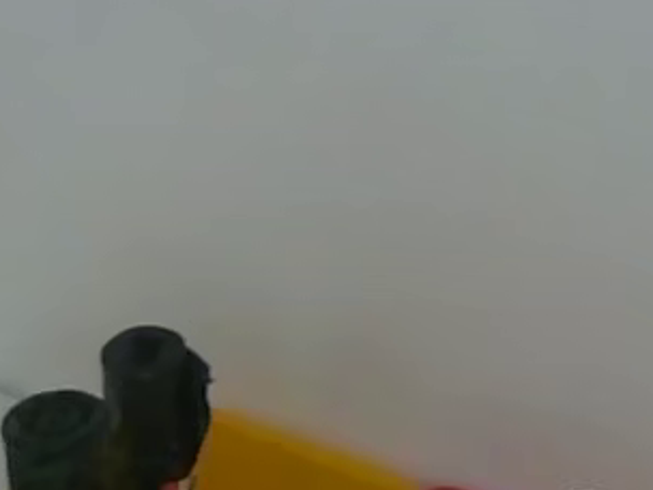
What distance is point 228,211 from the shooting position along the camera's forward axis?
1.682 ft

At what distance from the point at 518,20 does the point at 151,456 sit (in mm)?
265

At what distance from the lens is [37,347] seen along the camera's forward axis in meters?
0.642

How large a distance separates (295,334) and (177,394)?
0.126 meters

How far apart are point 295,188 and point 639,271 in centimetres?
19.3

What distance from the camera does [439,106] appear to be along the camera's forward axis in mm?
423

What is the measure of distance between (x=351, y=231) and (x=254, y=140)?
0.253ft

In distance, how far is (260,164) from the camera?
1.612ft

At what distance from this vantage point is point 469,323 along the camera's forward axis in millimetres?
442

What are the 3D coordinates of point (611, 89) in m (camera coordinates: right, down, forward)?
(0.125, -0.068, 0.376)

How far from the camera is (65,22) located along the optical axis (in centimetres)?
54.2

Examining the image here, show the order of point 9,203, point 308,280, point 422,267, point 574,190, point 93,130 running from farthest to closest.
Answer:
1. point 9,203
2. point 93,130
3. point 308,280
4. point 422,267
5. point 574,190

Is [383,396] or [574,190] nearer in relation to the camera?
[574,190]

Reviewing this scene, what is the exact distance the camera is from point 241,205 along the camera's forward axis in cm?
50.7

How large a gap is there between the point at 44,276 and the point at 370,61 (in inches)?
12.19

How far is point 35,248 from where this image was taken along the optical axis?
0.614 m

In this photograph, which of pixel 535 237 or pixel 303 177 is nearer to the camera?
pixel 535 237

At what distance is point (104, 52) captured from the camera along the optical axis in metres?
0.532

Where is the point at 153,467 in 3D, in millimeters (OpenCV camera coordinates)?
(-83, 107, 401)

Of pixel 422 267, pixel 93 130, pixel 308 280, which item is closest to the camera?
pixel 422 267

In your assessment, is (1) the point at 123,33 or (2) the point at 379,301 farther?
(1) the point at 123,33

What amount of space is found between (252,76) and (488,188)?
0.149 m

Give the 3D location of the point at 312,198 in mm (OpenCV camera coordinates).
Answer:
(-7, -25, 478)
